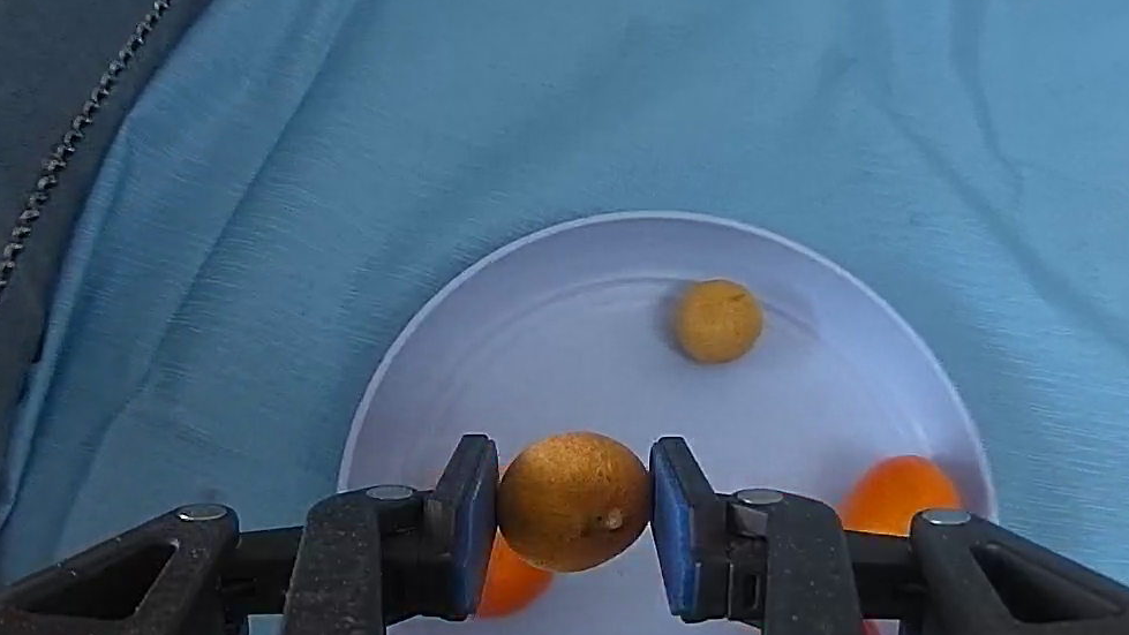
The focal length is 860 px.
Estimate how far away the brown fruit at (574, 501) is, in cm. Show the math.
Physical span ≈ 2.3 cm
Opposite edges: (574, 432), (574, 572)
Span in pixels = 572 - 432 = 140 px
Depth = focal length * physical span / span in pixels = 860 * 2.3 / 140 = 14.1 cm
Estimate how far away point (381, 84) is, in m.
0.301
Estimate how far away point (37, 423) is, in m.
0.220
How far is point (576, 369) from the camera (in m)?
0.253
